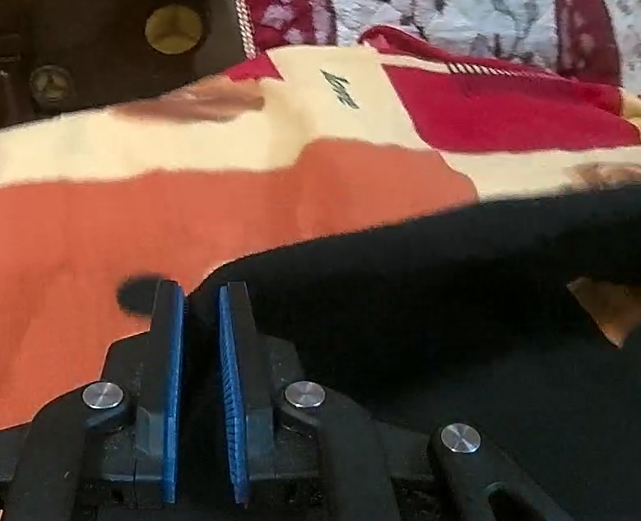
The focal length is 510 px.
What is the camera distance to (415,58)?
0.439 metres

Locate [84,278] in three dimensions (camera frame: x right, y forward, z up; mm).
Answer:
(-123, 246, -12)

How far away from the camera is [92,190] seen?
0.922ft

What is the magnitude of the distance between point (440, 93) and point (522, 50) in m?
0.188

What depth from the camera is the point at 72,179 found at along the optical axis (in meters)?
0.283

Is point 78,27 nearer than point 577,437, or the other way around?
point 577,437

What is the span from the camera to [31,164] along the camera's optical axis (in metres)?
0.283

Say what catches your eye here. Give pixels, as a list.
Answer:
- black fabric pants (532, 265)

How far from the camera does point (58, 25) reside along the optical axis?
1.837 ft

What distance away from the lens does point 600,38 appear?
21.72 inches

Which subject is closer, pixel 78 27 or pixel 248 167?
pixel 248 167

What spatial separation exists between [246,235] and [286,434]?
0.213 metres

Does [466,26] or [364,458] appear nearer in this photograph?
[364,458]

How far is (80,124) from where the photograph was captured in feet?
1.027

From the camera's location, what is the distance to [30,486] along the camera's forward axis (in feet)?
0.183

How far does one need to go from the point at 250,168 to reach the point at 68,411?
0.858 feet

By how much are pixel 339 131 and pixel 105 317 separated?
0.191 m

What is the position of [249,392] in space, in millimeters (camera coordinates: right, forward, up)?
(-11, 84, -23)
